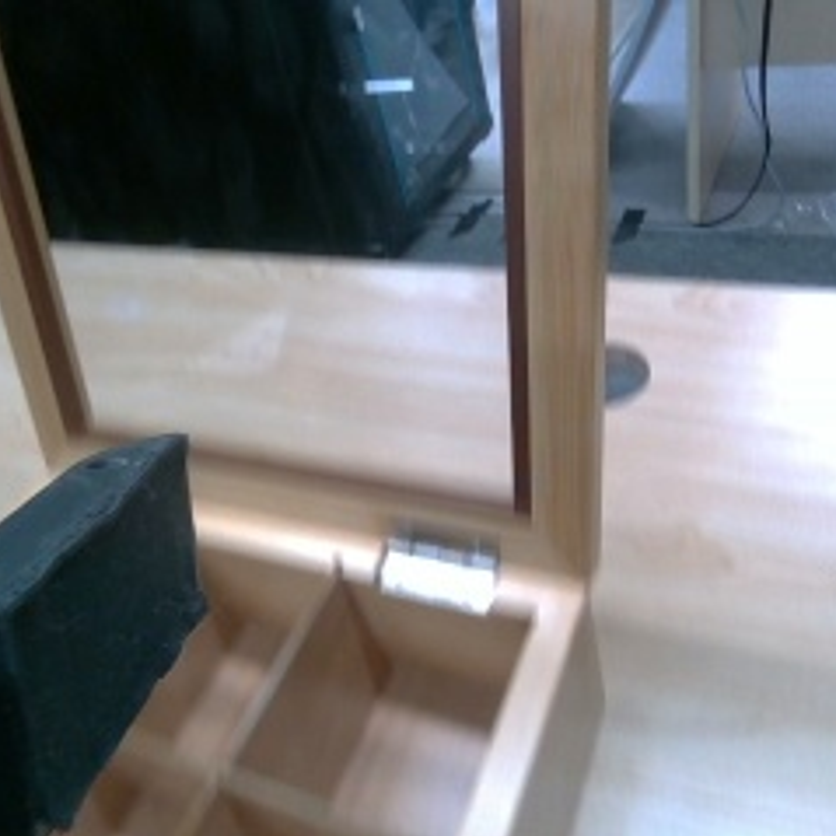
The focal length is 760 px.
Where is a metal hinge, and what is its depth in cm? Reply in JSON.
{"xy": [438, 568], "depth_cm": 23.6}
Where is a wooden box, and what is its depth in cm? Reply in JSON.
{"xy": [369, 711], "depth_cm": 28.0}
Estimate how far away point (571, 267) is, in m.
0.187
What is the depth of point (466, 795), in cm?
25.5
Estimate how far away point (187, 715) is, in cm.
29.5
